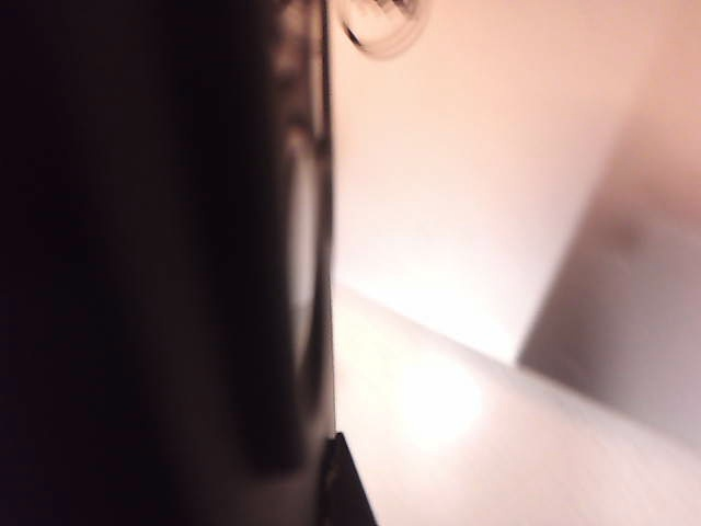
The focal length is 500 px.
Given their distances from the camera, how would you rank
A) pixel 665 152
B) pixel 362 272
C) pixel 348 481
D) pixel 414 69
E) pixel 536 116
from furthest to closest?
pixel 362 272 → pixel 414 69 → pixel 536 116 → pixel 665 152 → pixel 348 481

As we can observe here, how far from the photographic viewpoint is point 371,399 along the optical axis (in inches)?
9.47

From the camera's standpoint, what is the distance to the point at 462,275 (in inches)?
7.29

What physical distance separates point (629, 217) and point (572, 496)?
0.108 m

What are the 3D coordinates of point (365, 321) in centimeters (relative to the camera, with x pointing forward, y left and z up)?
(23.9, -0.4, -2.9)

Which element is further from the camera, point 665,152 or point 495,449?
point 495,449

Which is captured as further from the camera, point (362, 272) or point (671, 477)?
point (362, 272)

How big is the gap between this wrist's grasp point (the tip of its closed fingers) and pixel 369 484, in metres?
0.167

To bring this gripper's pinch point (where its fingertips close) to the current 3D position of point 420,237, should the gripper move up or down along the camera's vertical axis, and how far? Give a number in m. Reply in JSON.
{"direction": "up", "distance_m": 0.047}

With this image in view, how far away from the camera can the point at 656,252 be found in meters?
0.148

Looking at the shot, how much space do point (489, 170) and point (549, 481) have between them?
0.399ft

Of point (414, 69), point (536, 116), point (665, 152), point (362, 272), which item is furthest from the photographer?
point (362, 272)

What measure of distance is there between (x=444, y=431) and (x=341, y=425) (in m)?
0.059

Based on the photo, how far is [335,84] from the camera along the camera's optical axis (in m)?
0.210

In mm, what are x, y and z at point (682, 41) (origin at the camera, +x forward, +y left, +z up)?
(139, -91, 61)

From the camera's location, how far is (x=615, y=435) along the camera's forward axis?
178 millimetres

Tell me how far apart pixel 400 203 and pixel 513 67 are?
6.2 centimetres

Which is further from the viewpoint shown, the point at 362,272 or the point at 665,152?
the point at 362,272

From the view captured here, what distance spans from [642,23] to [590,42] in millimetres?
14

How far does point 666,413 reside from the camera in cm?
15.0

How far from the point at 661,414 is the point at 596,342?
2.7 cm

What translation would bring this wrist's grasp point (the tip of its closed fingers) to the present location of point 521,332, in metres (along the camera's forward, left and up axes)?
(0.078, -0.066, 0.012)

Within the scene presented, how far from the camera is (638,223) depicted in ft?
0.492

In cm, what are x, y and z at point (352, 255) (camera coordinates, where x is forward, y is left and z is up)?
(21.4, 0.2, 0.2)

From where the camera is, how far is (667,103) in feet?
0.467

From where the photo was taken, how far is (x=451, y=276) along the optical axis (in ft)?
0.616
